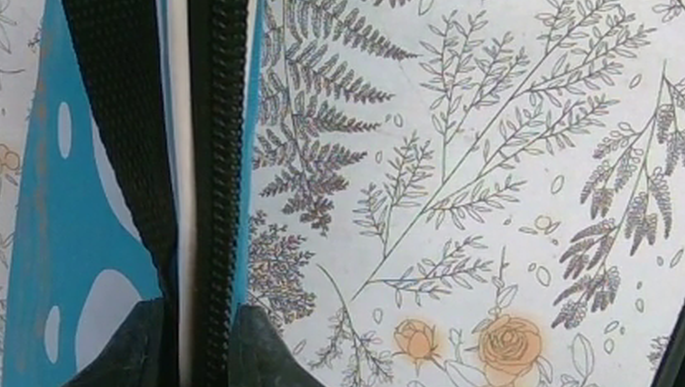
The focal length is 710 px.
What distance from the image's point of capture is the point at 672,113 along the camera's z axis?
0.978 feet

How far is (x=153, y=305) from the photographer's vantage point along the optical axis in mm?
133

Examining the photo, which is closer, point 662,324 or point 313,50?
point 313,50

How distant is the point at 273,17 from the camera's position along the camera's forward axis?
0.953 feet

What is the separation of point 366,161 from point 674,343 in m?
0.15

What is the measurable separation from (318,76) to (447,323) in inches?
4.78

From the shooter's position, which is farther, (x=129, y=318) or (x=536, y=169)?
(x=536, y=169)

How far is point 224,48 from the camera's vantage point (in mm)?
98

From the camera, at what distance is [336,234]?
0.31m

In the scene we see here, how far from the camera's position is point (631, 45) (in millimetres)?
292

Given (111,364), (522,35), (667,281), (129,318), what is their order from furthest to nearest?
(667,281) > (522,35) > (129,318) > (111,364)

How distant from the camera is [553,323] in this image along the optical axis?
321 mm

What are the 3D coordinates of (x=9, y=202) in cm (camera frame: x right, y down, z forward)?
(-15.6, 0.4, 31.2)

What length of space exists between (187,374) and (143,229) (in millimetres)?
35

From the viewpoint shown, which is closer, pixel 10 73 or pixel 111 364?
pixel 111 364

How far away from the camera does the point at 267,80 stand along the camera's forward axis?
29.7 centimetres

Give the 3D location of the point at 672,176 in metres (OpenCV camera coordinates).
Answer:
(0.126, -0.006, 0.304)

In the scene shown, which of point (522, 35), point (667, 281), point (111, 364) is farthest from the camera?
point (667, 281)

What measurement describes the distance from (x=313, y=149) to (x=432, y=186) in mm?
52

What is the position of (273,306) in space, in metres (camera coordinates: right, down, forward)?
(-0.032, 0.052, 0.322)

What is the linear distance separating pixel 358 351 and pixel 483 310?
58mm

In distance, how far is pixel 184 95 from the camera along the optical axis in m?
0.10
